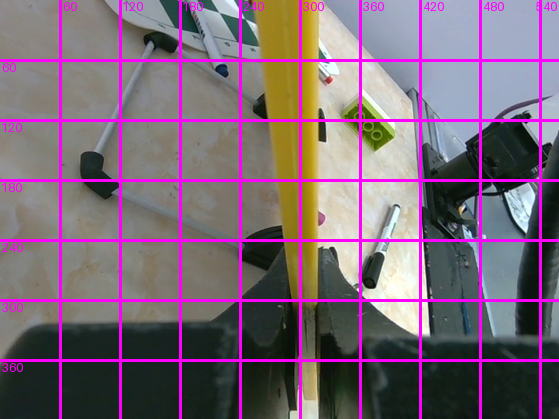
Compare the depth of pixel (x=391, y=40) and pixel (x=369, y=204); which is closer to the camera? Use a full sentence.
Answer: Of pixel (x=391, y=40) and pixel (x=369, y=204), the camera is closer to pixel (x=369, y=204).
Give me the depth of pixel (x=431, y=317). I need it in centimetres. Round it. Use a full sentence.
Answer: In this image, the depth of pixel (x=431, y=317) is roughly 36 centimeters.
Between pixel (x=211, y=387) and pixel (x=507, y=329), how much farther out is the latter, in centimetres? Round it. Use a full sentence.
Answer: Behind pixel (x=211, y=387), at a greater camera distance, sits pixel (x=507, y=329), by 43 centimeters.
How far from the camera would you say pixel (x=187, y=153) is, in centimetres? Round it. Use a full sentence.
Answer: The range from the camera to pixel (x=187, y=153) is 26 centimeters.
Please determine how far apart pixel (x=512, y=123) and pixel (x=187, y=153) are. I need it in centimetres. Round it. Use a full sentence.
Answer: distance from pixel (x=512, y=123) to pixel (x=187, y=153) is roughly 41 centimeters
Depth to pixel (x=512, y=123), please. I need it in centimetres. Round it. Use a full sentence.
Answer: Pixel (x=512, y=123) lies at roughly 45 centimeters from the camera.
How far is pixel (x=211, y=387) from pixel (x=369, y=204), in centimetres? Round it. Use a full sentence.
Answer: The real-world distance between pixel (x=211, y=387) and pixel (x=369, y=204) is approximately 38 centimeters.
